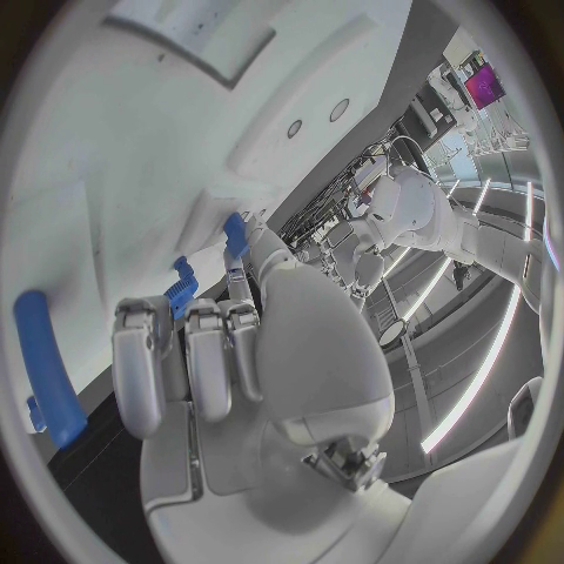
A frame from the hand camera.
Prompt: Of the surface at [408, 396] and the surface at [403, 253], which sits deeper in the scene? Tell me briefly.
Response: The surface at [403, 253] is the farther one.

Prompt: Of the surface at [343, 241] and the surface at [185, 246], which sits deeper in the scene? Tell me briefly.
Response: The surface at [343, 241] is the farther one.

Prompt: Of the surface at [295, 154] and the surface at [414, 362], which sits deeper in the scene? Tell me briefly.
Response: The surface at [414, 362] is the farther one.

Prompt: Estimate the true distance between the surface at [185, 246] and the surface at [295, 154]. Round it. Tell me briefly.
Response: Estimated: 11 centimetres.

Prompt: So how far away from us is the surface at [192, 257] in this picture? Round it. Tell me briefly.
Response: Maybe 14 centimetres.

